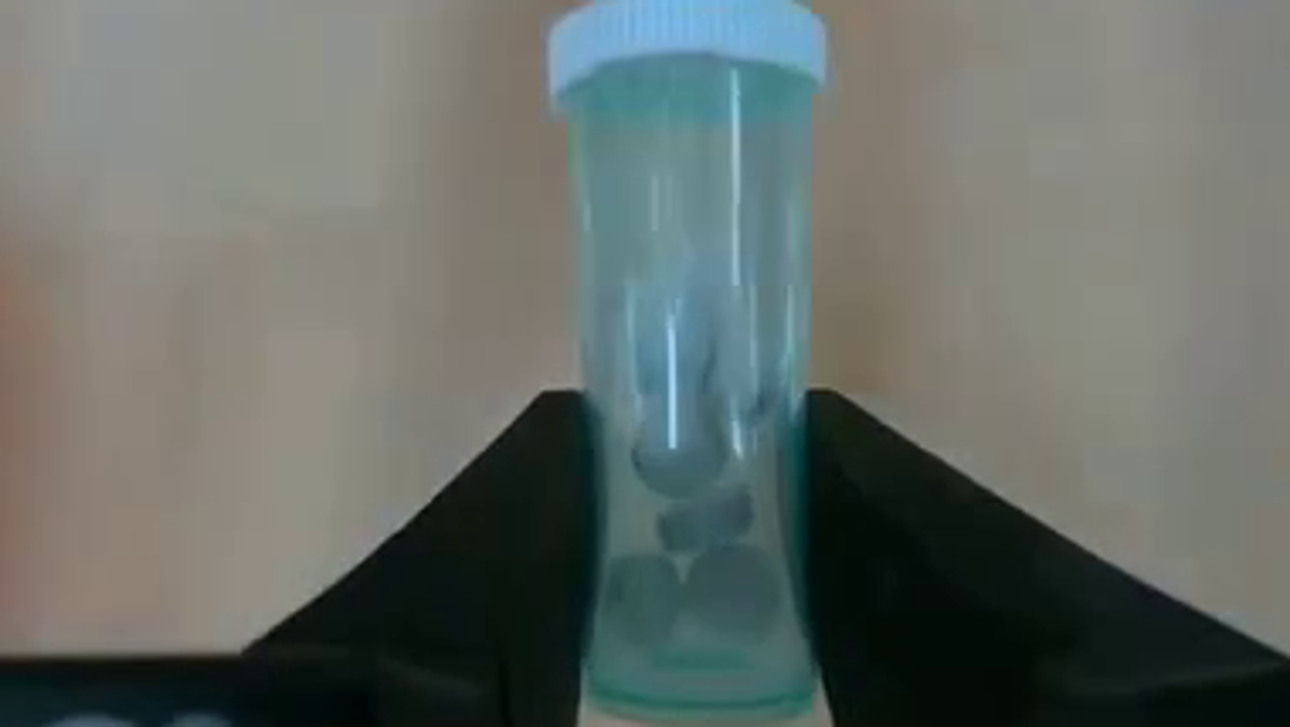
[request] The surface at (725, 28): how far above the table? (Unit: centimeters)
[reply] It's 7.7 cm up.
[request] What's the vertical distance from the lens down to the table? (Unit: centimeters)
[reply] It's 16.7 cm up.
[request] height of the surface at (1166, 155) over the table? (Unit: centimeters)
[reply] It's 0.0 cm up.
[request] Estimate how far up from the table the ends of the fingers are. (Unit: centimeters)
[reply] The tips are 5.7 cm up.
